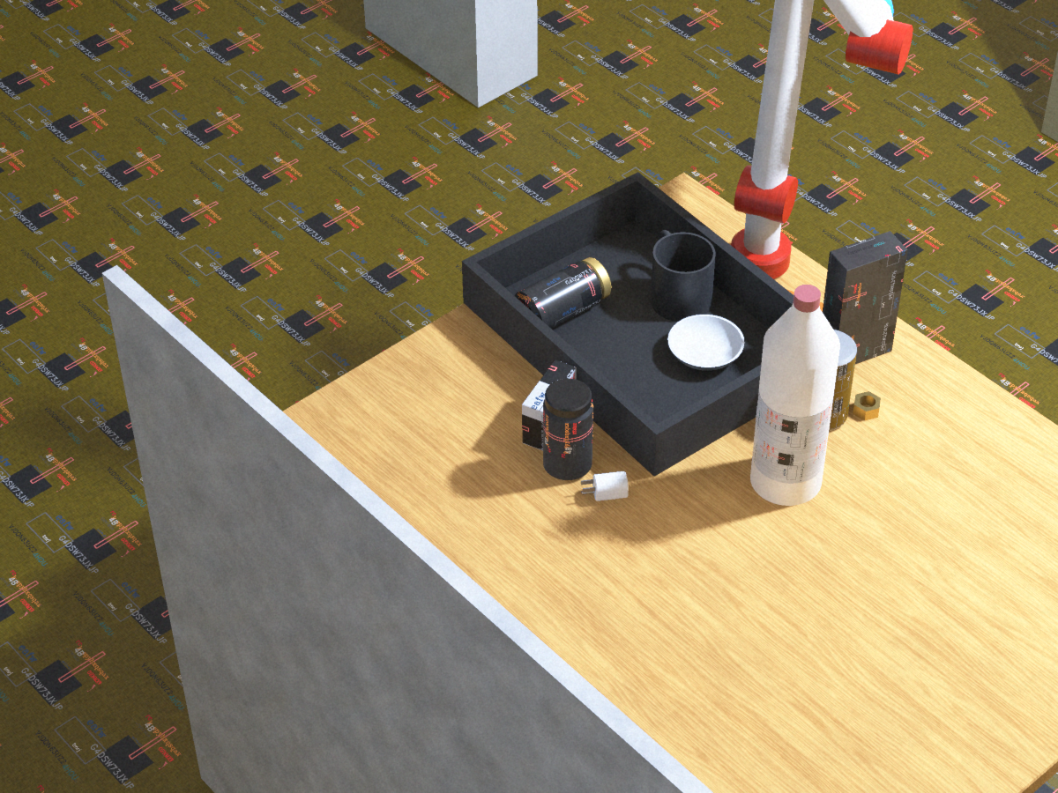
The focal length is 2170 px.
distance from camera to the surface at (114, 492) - 11.5 feet
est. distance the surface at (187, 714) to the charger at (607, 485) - 3.0 feet
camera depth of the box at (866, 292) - 8.9 feet
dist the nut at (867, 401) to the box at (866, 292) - 0.5 feet
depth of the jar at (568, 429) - 8.5 feet
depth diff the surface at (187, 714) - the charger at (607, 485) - 1.9 feet
